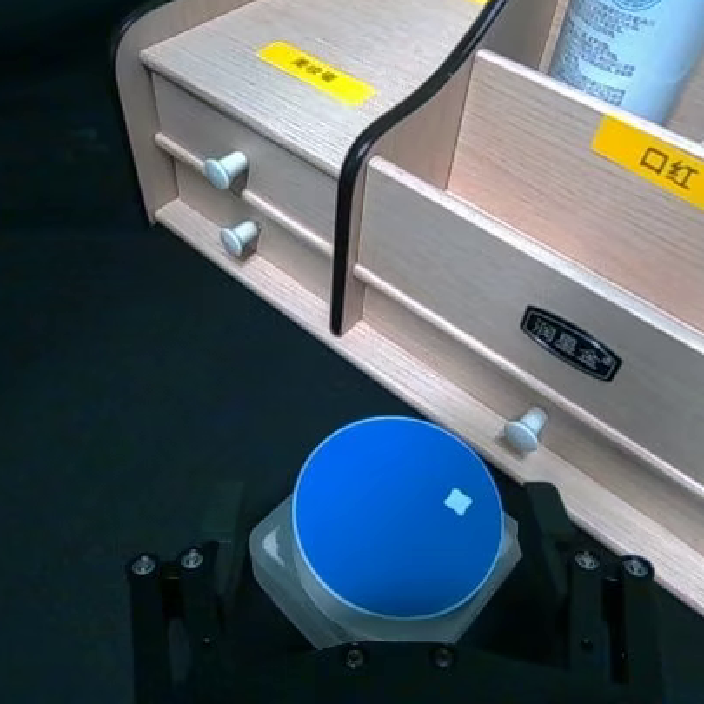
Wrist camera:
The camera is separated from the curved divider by twenty-two centimetres.
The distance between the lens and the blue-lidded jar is seventeen centimetres.
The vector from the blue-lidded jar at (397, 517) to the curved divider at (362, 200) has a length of ten centimetres.
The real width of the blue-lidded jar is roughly six centimetres.
